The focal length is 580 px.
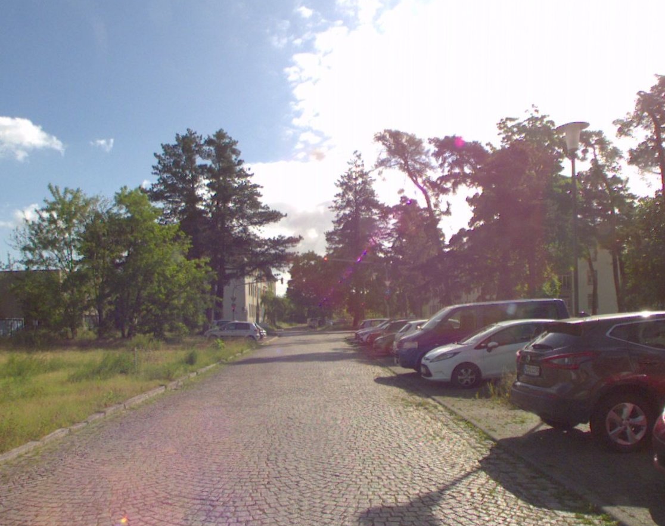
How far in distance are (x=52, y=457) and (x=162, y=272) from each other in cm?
3069

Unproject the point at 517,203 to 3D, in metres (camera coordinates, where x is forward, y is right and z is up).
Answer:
(39.10, 12.02, 3.71)

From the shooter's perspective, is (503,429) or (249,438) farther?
(503,429)

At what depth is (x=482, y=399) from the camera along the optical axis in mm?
11163

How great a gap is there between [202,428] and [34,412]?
3.06 m

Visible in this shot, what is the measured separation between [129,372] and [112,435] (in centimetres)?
744

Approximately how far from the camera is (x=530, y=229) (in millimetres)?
37794

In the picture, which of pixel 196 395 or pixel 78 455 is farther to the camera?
pixel 196 395

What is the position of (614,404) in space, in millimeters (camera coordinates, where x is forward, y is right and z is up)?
(6599, 3183, -1590)

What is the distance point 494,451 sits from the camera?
270 inches

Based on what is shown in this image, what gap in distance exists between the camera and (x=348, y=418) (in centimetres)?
865

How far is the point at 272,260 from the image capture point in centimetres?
5528

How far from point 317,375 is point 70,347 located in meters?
21.0

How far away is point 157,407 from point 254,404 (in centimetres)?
192

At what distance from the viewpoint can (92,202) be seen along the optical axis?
38220 millimetres

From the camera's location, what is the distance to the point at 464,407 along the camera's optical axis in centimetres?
1019

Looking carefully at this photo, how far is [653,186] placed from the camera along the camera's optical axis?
63760 millimetres

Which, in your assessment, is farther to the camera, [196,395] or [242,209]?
[242,209]

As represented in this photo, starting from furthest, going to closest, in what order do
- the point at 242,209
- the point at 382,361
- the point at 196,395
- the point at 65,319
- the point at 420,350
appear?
the point at 242,209 > the point at 65,319 > the point at 382,361 > the point at 420,350 > the point at 196,395

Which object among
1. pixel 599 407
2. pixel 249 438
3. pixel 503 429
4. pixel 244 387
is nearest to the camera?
pixel 599 407

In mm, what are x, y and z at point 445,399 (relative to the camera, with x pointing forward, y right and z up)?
(11186, 2176, -2639)

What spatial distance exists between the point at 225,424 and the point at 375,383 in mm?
6600

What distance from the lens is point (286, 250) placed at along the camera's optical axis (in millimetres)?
59313
